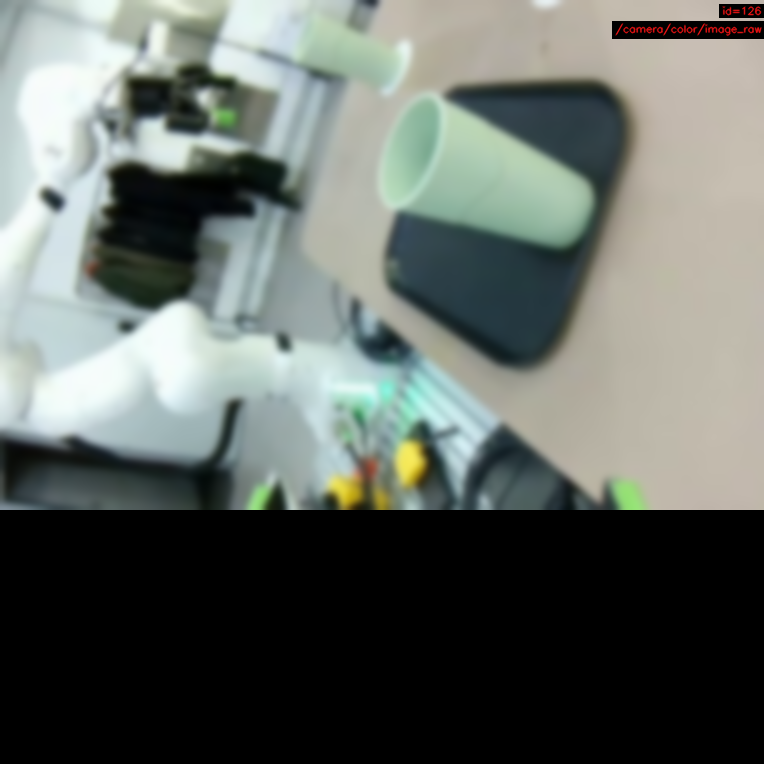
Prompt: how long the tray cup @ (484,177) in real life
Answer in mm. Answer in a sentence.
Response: Along its longest axis, the tray cup @ (484,177) measures 164 mm.

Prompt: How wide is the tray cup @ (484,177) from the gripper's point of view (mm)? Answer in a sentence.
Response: Measured across, the tray cup @ (484,177) comes to 70 mm.

